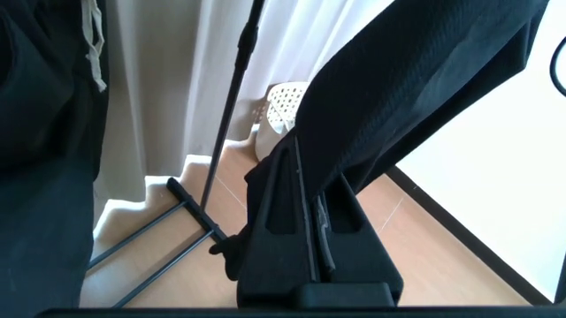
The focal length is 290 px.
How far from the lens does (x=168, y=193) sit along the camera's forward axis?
3.864ft

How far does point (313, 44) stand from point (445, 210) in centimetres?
110.9

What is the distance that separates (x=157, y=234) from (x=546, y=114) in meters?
1.547

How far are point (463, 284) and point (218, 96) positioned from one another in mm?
1442

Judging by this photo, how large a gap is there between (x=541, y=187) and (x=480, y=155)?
25.5cm

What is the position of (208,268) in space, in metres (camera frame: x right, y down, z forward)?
(-0.265, 0.398, 1.052)

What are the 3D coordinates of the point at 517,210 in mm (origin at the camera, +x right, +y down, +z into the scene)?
(1091, 237, 1319)

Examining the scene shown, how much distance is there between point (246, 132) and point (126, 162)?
625 millimetres

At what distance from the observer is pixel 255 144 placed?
4.738ft

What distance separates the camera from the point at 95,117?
44.5 cm

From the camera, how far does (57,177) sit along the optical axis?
0.327 m

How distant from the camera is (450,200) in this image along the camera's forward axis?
150.4 centimetres

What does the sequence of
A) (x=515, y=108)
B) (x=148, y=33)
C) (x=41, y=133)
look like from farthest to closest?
(x=515, y=108)
(x=148, y=33)
(x=41, y=133)

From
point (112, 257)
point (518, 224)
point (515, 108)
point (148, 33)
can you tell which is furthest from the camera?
point (518, 224)

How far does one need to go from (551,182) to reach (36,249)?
1637mm

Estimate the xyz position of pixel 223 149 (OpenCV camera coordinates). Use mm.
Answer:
(-279, -48, 1405)

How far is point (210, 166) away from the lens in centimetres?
87.6

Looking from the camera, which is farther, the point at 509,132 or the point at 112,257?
the point at 509,132

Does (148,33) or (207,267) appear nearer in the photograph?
(148,33)

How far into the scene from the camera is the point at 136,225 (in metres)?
1.063

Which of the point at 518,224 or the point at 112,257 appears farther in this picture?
the point at 518,224

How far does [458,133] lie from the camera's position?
4.386ft

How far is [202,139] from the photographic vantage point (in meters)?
1.205
